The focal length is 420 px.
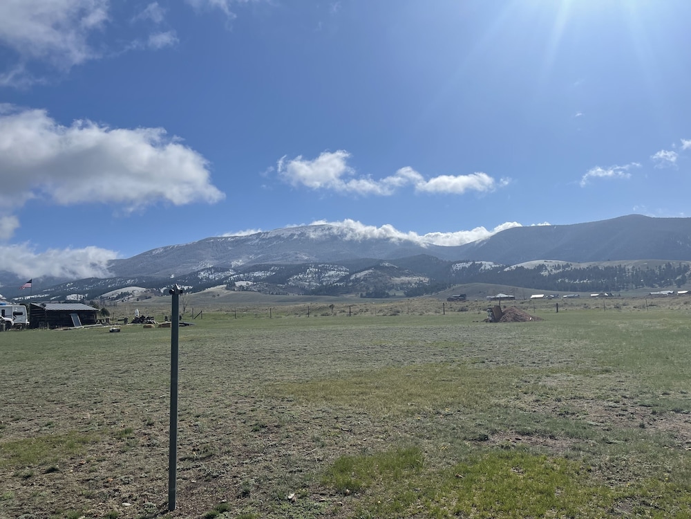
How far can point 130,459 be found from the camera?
8172mm

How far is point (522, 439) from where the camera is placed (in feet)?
28.3

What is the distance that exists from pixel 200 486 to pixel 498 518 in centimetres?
464

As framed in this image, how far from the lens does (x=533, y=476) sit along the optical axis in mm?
6719

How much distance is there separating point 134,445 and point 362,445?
4828 mm

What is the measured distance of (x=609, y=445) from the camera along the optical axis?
7984 mm

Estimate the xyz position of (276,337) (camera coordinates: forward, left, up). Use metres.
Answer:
(33.81, 5.60, -6.27)

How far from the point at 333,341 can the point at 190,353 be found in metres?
9.64

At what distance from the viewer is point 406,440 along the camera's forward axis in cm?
864

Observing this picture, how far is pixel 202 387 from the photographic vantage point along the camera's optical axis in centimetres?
1458

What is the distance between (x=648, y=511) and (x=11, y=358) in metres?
29.6

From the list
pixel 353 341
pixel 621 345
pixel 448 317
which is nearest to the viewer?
pixel 621 345

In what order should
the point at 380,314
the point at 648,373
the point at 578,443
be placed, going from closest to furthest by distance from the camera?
the point at 578,443, the point at 648,373, the point at 380,314

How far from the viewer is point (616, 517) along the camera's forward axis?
5449mm

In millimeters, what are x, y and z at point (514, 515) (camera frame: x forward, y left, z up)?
(5570, -2245, -3403)

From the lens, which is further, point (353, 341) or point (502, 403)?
point (353, 341)

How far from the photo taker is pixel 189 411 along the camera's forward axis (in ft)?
37.5

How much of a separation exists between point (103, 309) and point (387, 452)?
263 feet

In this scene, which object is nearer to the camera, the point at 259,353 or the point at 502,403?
the point at 502,403

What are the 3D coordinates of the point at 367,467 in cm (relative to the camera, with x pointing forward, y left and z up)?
(730, -39, -362)

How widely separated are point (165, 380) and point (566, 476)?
1425 cm

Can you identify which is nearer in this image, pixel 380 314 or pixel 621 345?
pixel 621 345

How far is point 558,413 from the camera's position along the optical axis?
10.4 metres
